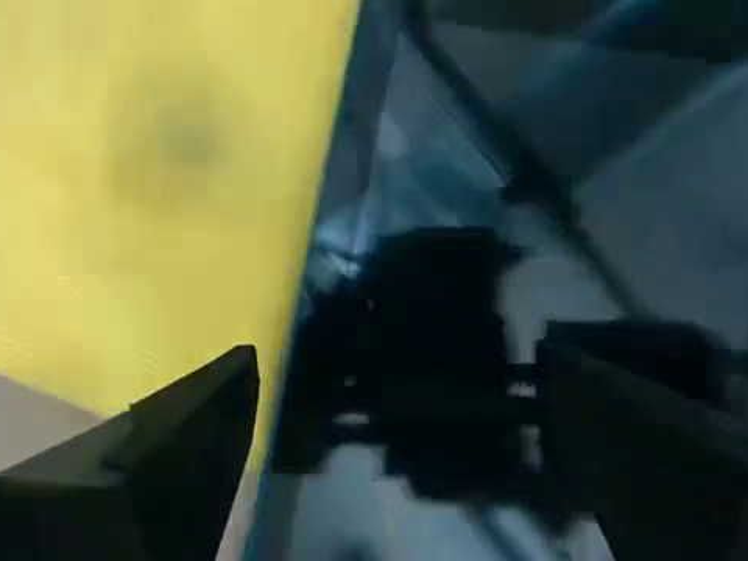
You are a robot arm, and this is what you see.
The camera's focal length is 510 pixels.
[request] In order to align with the bright yellow soft microfiber cloth at (95, 131), should the arm translate left or right?
[a] left [b] right
[reply] [a]
